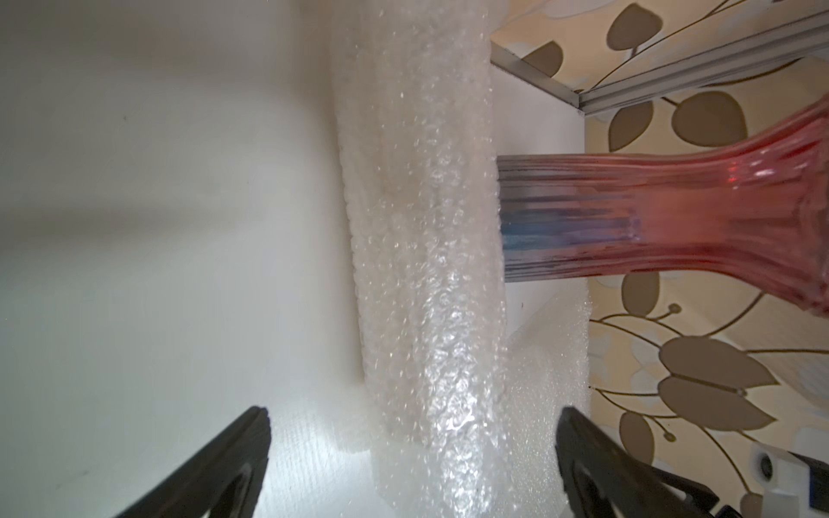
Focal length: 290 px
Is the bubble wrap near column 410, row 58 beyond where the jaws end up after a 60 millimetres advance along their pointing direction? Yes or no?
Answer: Yes
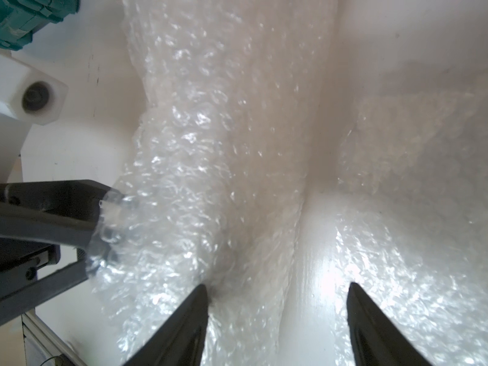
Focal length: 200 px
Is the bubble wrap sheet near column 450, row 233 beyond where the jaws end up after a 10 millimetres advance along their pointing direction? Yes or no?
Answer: Yes
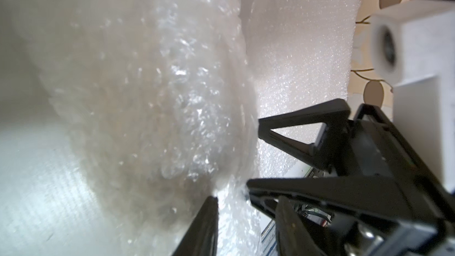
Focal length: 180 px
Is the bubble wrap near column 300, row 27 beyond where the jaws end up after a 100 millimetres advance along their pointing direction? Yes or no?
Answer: Yes
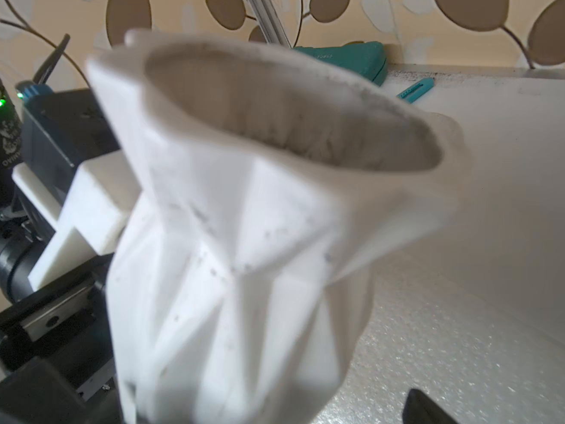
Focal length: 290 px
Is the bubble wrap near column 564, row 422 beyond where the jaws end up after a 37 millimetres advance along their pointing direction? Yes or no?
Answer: Yes
